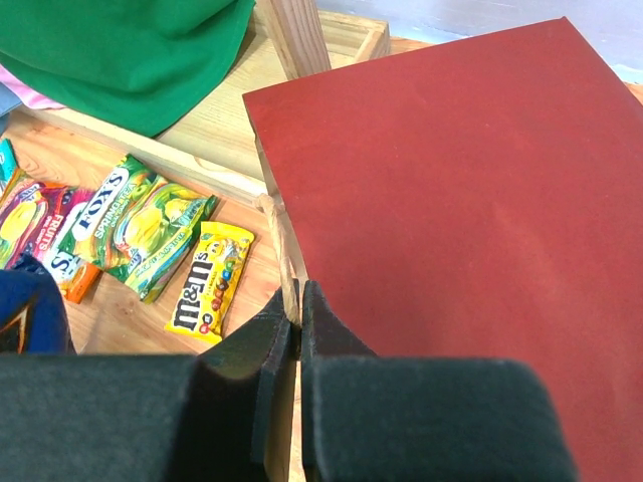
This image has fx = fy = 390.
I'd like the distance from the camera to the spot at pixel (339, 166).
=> The spot at pixel (339, 166) lies at roughly 217 mm from the camera.
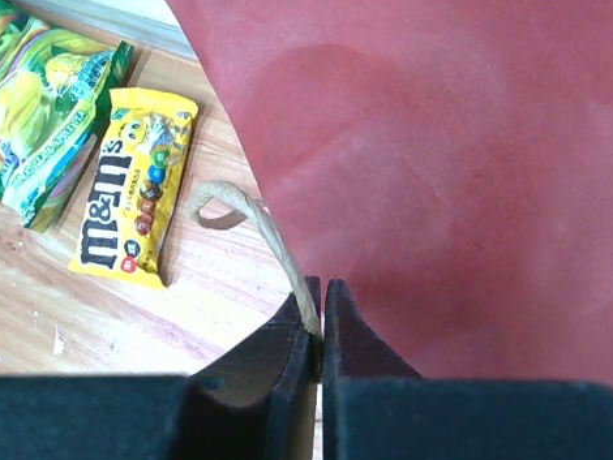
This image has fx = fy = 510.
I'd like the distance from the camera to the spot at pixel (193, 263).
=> The spot at pixel (193, 263) lies at roughly 321 mm from the camera.
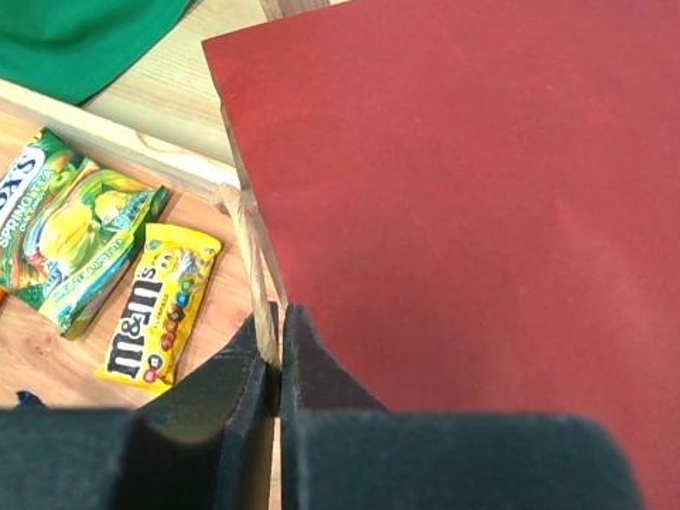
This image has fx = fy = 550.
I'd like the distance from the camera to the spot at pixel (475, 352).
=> The spot at pixel (475, 352) lies at roughly 172 mm from the camera.
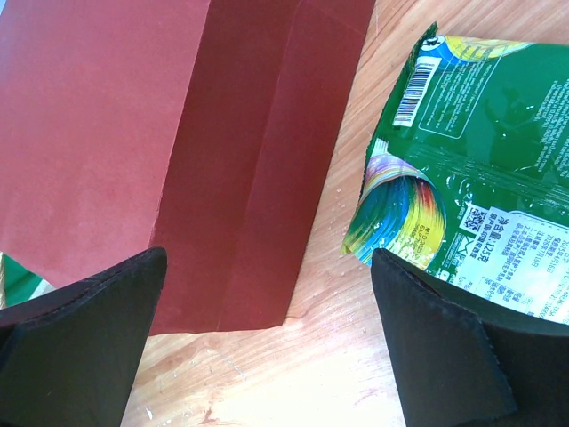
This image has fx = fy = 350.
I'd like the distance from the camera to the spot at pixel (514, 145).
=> The spot at pixel (514, 145) lies at roughly 146 mm from the camera.
